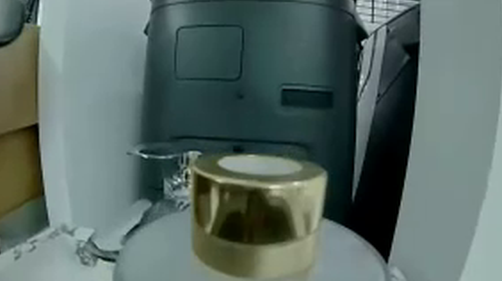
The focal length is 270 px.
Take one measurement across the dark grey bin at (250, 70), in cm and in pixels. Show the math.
True size ≈ 50.4 cm
Edge pixels: (145, 70), (359, 85)
Apparent size = √((359 - 145)² + (85 - 70)²) = 215 px
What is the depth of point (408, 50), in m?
0.685
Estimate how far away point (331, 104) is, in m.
0.572
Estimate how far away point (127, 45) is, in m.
0.746
